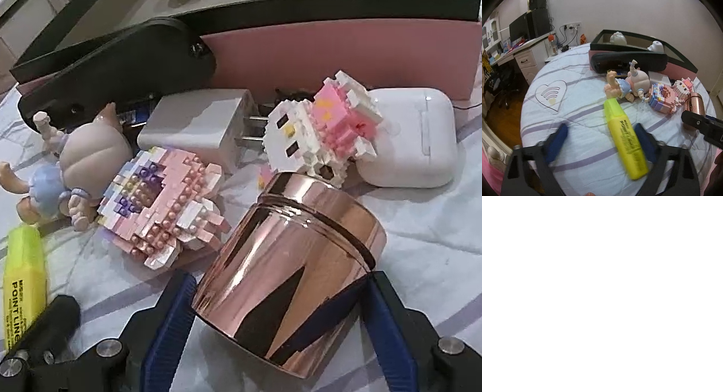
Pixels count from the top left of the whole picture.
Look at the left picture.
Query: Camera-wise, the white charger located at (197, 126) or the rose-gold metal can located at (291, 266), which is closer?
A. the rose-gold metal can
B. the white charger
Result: A.
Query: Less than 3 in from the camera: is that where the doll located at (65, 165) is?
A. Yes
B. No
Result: B.
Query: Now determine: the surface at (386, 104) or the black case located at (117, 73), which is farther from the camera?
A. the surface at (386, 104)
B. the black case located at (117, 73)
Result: B.
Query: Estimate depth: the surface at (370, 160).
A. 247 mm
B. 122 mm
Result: B.
